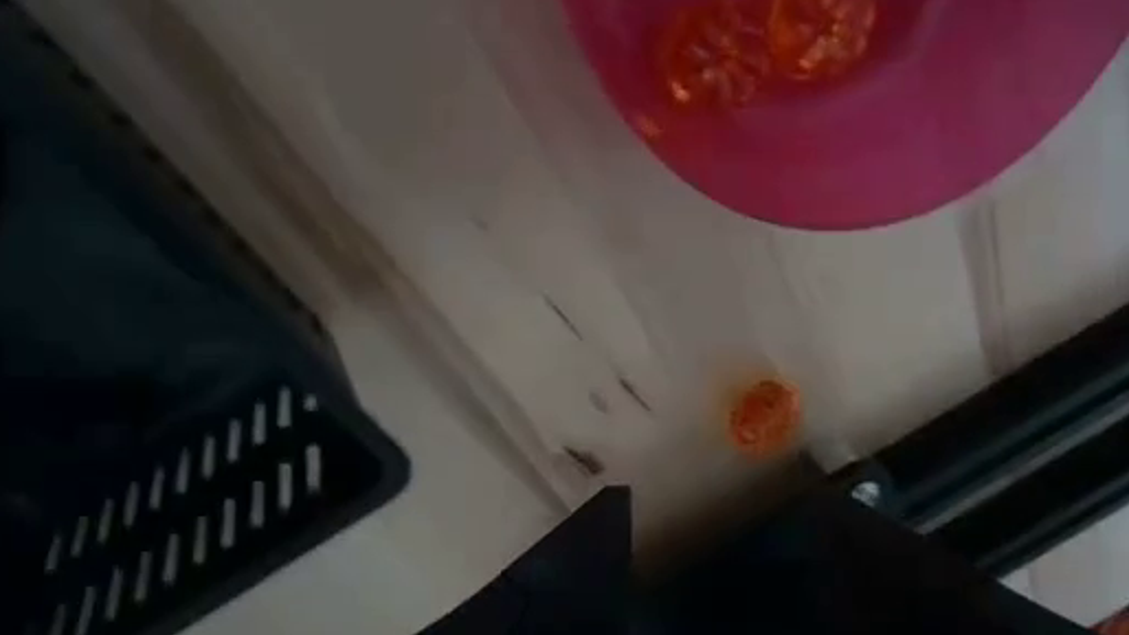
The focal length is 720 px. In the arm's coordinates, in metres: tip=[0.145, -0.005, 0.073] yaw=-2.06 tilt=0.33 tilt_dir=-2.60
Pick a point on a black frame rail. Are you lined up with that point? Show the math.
Black frame rail: pixel (1081, 407)
Going straight down, the gripper lands at: (590, 297)
Error right in the image ≈ 0.156 m
Error up in the image ≈ -0.048 m
Image right, in the arm's axes = (cos(yaw), sin(yaw)) = (cos(-2.06), sin(-2.06)) = (-0.470, -0.883)
Image up, in the arm's axes = (-sin(yaw), cos(yaw)) = (0.883, -0.470)
Move = error right × image right + error up × image up = 0.156 × (-0.470, -0.883) + (-0.048) × (0.883, -0.470) = (-0.116, -0.115) m
Goal = tip + move = (0.145, -0.005) + (-0.116, -0.115) = (0.029, -0.120) m
Distance to move = √((-0.116)² + (-0.115)²) = 0.163 m
Lined up (within 0.02 m)? 0.163 ≥ 0.02, so no
